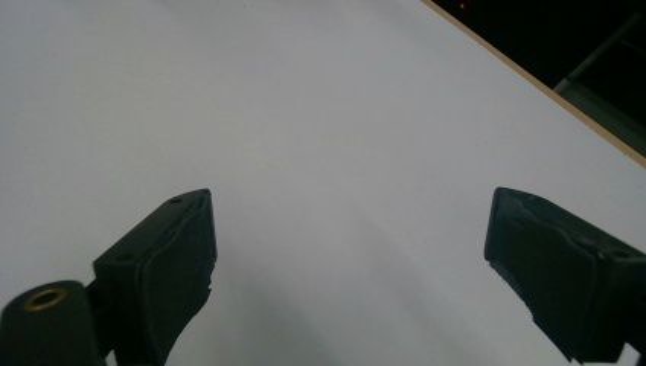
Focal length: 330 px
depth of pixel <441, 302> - 0.160 m.
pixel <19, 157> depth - 0.137 m.
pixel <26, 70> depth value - 0.165 m.
